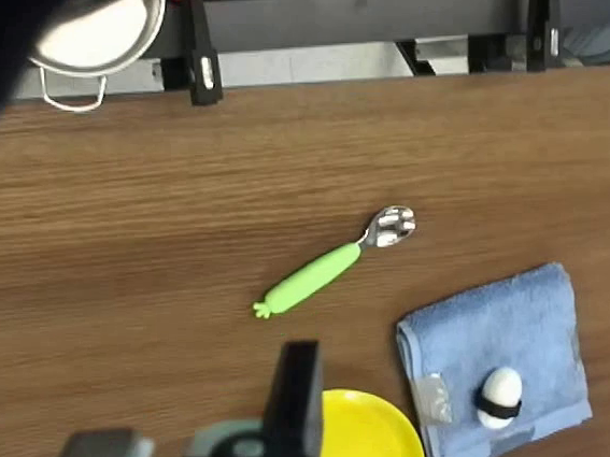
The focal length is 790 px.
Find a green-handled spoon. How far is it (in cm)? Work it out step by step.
Position in the image: (394, 223)
Endpoints: (256, 315), (413, 211)
Apparent span = √((413 − 256)² + (315 − 211)²) = 188 px
Physical span ≈ 15.1 cm
Depth = focal length × physical span ÷ apparent span = 790 × 15.1 ÷ 188 = 63.5 cm
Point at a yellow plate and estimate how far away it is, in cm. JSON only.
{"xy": [370, 448], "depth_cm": 69.8}
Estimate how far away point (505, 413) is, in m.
0.678
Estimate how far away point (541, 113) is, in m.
0.681
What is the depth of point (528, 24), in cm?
59.8
